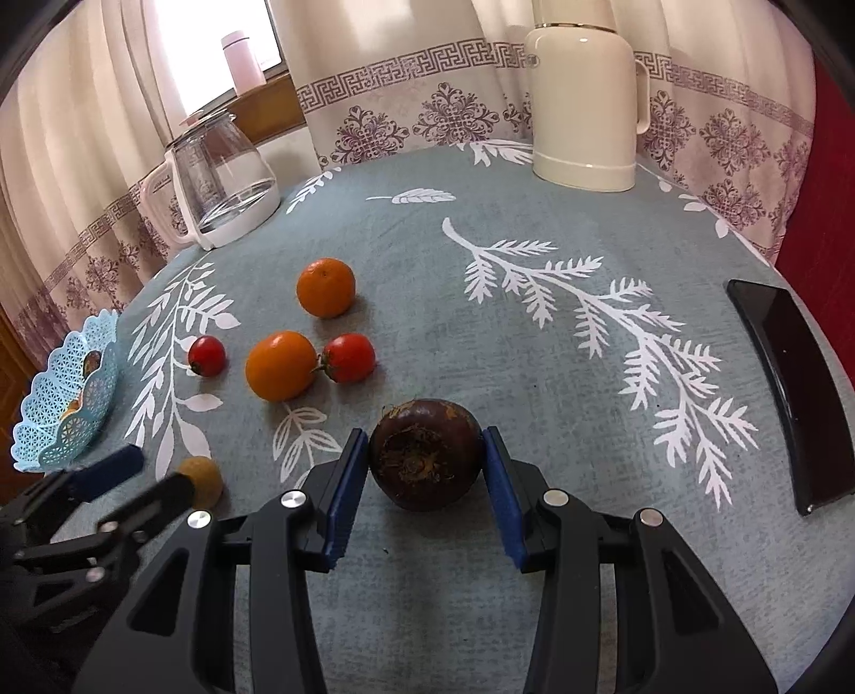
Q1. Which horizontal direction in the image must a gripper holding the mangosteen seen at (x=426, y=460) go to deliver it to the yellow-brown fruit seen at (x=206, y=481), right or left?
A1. Left.

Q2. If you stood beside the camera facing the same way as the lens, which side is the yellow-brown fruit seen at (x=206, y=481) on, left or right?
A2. Left.

